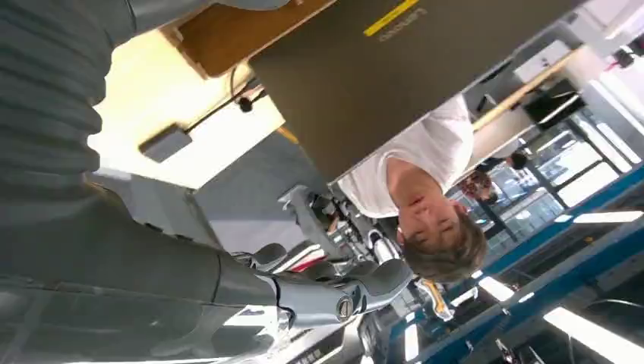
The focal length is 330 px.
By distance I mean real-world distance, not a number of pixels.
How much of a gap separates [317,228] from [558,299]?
98.82 inches

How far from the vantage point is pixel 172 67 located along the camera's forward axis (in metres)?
0.418

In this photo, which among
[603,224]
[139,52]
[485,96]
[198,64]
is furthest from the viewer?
[603,224]

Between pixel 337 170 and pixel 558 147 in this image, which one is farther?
pixel 558 147

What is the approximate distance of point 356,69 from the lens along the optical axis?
1.267 feet

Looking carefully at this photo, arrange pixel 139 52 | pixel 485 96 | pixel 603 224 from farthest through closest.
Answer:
pixel 603 224 > pixel 485 96 > pixel 139 52

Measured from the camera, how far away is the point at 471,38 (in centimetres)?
34.3

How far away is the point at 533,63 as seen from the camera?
232.5cm

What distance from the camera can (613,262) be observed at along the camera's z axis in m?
3.178

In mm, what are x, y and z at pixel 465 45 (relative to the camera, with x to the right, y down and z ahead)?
(150, -147, 343)

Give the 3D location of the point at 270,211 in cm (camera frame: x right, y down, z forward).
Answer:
(-56.8, 30.2, 360.5)

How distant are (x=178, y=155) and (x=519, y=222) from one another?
545.0 cm

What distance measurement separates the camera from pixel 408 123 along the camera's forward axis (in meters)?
0.333

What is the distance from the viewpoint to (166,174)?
59.5 centimetres

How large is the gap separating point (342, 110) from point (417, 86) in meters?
0.083

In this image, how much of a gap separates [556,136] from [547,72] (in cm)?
300.1

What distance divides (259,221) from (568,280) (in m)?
3.185

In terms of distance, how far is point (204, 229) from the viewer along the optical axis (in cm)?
193.7

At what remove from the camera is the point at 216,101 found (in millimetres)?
516

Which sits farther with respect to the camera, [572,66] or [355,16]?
[572,66]

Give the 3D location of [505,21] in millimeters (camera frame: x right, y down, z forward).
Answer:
(188, -168, 335)

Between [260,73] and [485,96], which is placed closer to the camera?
[260,73]

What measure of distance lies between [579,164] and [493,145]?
2845mm
